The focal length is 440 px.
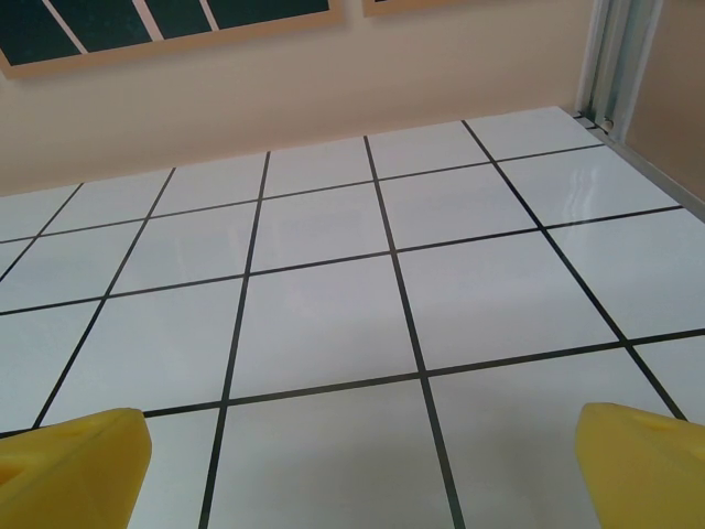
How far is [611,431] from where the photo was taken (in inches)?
3.20

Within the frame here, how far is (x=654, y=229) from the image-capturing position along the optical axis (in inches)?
10.70

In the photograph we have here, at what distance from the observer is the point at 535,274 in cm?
25.6

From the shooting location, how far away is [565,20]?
1.375ft

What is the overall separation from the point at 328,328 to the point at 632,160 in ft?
0.911

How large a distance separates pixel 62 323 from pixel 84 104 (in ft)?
0.877

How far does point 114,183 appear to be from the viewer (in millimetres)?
441

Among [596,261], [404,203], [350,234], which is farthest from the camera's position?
[404,203]

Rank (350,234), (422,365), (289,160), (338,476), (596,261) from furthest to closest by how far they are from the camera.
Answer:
(289,160) → (350,234) → (596,261) → (422,365) → (338,476)

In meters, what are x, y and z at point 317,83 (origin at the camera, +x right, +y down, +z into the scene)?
(-0.035, -0.188, 0.439)

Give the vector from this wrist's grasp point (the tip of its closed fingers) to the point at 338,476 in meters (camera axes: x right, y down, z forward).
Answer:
(-0.008, 0.052, 0.087)

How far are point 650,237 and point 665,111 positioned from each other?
0.623 feet

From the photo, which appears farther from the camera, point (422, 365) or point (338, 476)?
point (422, 365)

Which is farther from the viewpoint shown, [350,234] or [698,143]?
[698,143]

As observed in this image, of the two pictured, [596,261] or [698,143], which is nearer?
[596,261]

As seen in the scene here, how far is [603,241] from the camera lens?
0.270 meters

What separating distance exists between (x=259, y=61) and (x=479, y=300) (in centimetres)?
32.7

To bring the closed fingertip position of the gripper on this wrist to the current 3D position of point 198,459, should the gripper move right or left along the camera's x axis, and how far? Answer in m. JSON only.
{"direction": "left", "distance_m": 0.071}

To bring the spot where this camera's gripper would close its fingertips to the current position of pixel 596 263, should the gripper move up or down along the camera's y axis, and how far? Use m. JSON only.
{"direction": "up", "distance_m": 0.037}

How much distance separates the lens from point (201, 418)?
8.34 inches

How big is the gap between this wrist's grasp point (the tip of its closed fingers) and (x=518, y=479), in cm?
11.0

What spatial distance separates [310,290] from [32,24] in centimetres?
37.3

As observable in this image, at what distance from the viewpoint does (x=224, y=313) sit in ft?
0.880

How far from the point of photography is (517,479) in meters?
0.169

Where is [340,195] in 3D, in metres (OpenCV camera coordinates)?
(-0.009, -0.060, 0.358)

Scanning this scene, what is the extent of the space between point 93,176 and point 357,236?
1.137 feet

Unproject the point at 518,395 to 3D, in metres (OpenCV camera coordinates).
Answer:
(0.076, 0.057, 0.197)
